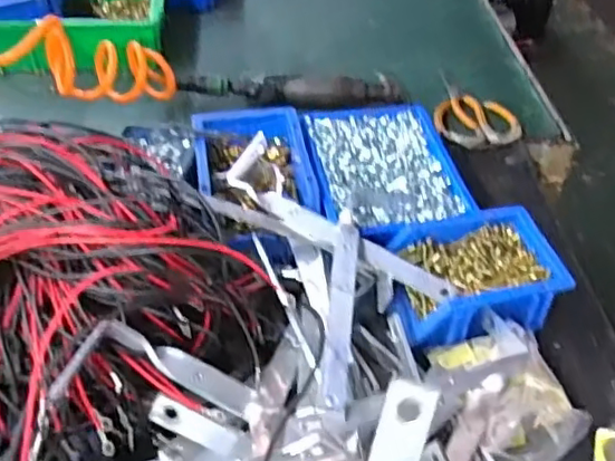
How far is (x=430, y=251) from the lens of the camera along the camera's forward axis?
63.7cm

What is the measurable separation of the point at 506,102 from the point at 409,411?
714mm

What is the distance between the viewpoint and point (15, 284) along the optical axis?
521mm

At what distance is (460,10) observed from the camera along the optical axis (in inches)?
43.70

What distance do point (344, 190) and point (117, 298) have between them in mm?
274

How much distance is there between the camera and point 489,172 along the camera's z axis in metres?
0.820

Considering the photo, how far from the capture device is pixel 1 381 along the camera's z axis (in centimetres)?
48.7

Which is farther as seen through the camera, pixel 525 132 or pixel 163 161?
pixel 525 132

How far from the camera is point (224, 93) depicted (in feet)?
2.890

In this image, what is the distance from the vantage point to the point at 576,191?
2.124 meters

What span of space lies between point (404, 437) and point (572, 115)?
7.498 ft

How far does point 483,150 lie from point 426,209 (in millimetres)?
194

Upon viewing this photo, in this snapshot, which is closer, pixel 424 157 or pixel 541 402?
pixel 541 402

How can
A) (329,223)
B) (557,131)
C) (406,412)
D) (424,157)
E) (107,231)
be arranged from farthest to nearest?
(557,131)
(424,157)
(329,223)
(107,231)
(406,412)

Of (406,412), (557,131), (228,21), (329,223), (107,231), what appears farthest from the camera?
(228,21)

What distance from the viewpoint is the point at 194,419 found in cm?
44.2

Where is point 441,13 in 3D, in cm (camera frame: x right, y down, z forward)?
(21.9, -35.3, 110.8)

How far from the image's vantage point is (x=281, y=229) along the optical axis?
644 millimetres

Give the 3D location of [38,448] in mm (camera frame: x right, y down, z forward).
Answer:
(-181, 146, 466)

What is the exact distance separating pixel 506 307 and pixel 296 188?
251 millimetres

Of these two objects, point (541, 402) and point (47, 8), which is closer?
point (541, 402)

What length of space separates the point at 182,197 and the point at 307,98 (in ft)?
1.017

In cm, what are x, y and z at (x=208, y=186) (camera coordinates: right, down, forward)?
(-9.6, -4.2, 66.7)
